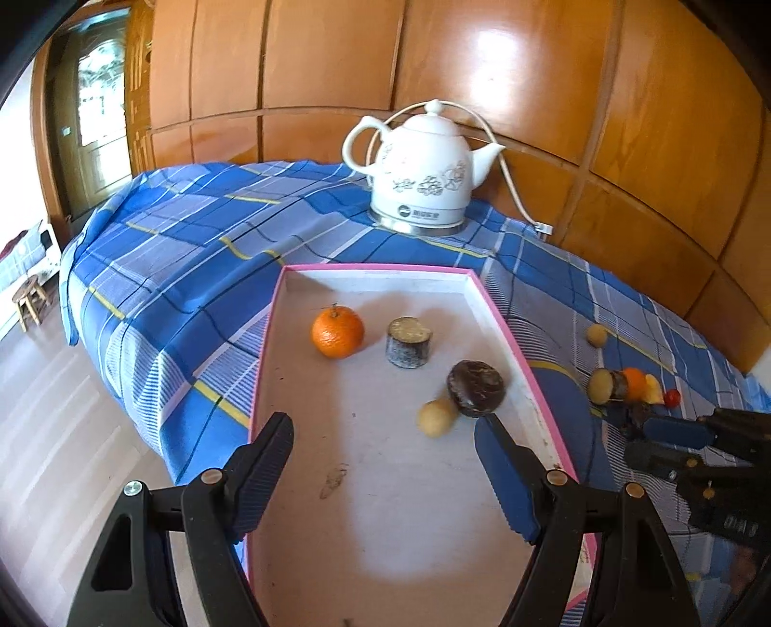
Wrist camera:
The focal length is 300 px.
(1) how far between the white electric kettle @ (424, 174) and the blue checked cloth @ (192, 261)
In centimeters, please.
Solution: 31 centimeters.
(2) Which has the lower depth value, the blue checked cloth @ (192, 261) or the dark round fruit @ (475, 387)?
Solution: The dark round fruit.
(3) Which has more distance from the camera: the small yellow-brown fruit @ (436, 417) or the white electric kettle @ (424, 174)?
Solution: The white electric kettle.
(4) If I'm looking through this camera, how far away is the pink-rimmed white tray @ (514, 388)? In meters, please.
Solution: 0.21 meters.
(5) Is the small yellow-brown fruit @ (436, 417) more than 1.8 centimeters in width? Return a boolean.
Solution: True
